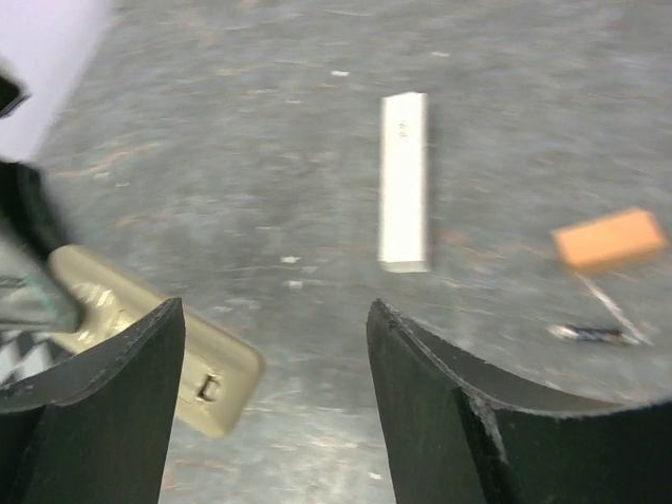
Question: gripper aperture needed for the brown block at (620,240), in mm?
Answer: Best guess: 33 mm.

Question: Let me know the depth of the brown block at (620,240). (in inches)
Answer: 10.8 in, roughly.

